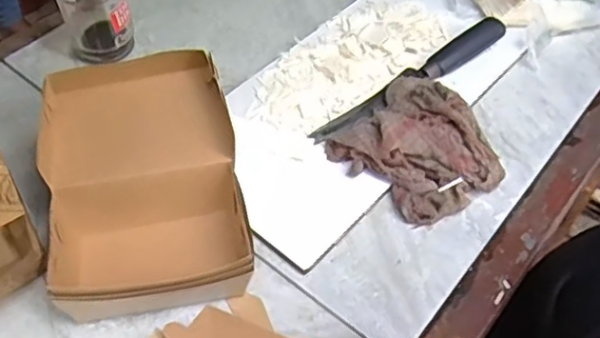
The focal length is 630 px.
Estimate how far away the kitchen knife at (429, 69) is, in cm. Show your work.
Edges: (314, 143), (503, 22)
True span across the line of sight: about 21.7 cm
Span in pixels = sqrt((503 - 314)^2 + (143 - 22)^2) = 224 px
Depth = focal length * true span / span in pixels = 630 * 21.7 / 224 = 61.0 cm
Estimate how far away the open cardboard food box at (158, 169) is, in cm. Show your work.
Edges: (117, 62), (158, 309)
True span across the line of sight: about 19.6 cm
Span in pixels = sqrt((158 - 117)^2 + (309 - 62)^2) = 250 px
Depth = focal length * true span / span in pixels = 630 * 19.6 / 250 = 49.4 cm
